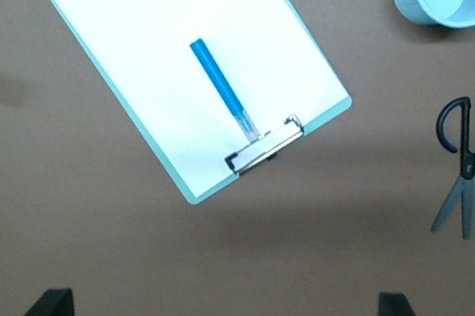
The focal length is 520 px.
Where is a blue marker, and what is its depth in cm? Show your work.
Position in the image: (198, 46)
Edge pixels: (195, 42), (256, 141)
Span in the image = √((256 − 195)² + (141 − 42)²) = 116 px
Physical span ≈ 12.9 cm
Distance = focal length × physical span / span in the image = 520 × 12.9 / 116 = 57.8 cm
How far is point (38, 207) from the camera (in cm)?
60.8
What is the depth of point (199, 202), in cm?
60.0
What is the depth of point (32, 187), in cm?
60.5
